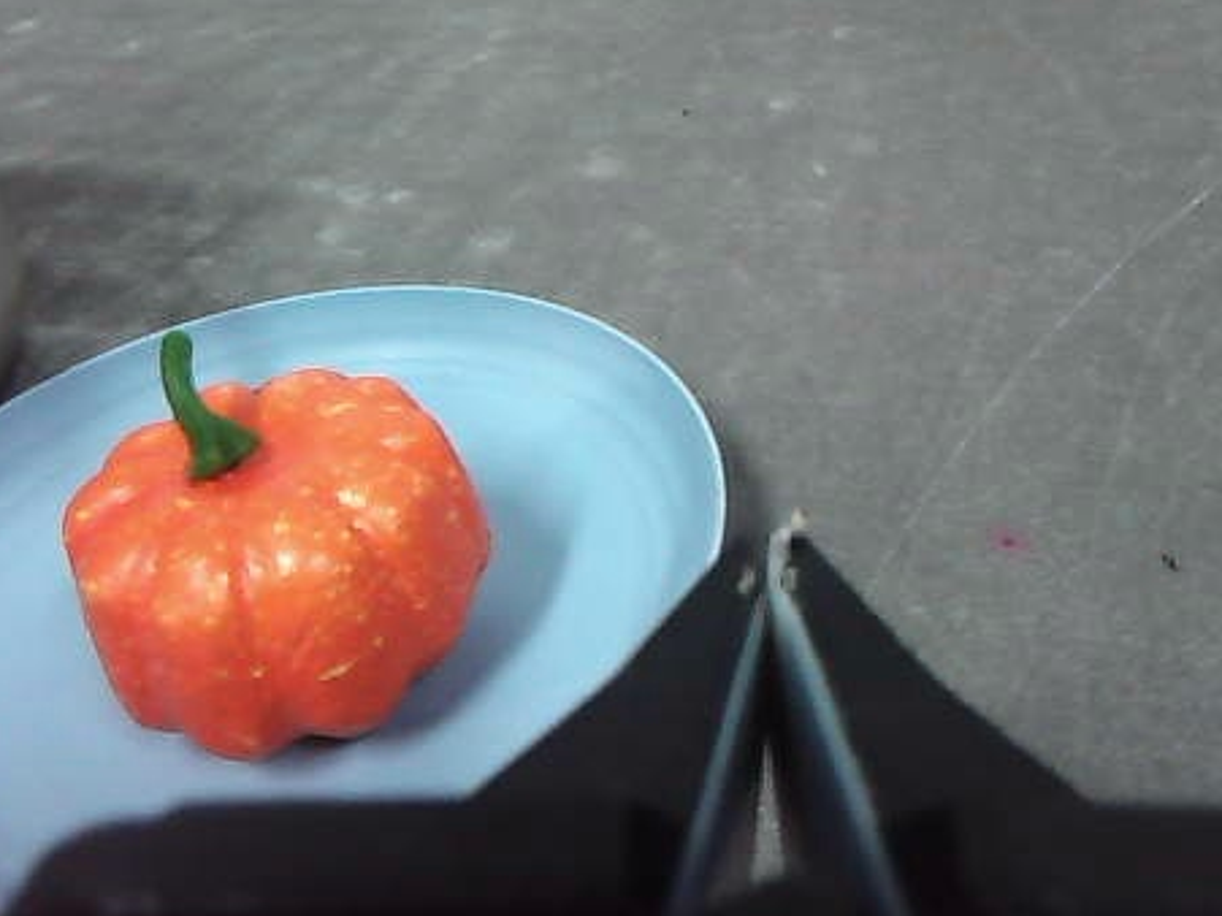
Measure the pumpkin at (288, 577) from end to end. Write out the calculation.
True size ≈ 7.9 cm
Endpoints: (206, 388), (357, 733)
Size in pixels = √((357 − 206)² + (733 − 388)²) = 377 px
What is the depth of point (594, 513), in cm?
30.7
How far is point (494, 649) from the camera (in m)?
0.275
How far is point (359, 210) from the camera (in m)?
0.451
